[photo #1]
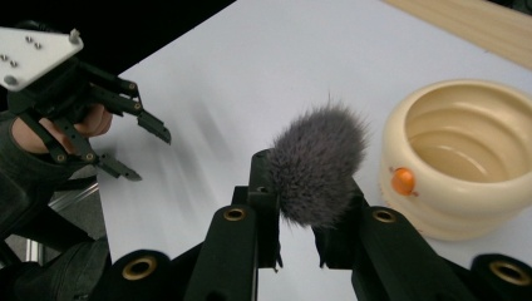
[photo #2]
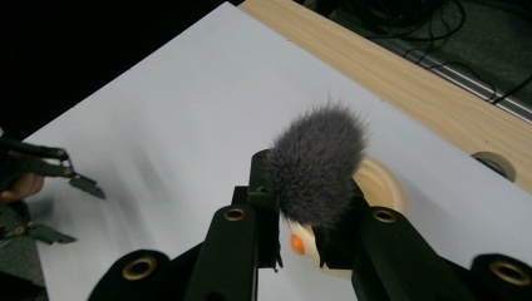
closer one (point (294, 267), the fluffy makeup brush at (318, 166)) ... The fluffy makeup brush at (318, 166).
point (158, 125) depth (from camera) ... 45.1 cm.
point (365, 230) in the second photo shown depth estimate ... 7.1 cm.
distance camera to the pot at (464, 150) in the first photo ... 24.7 cm.
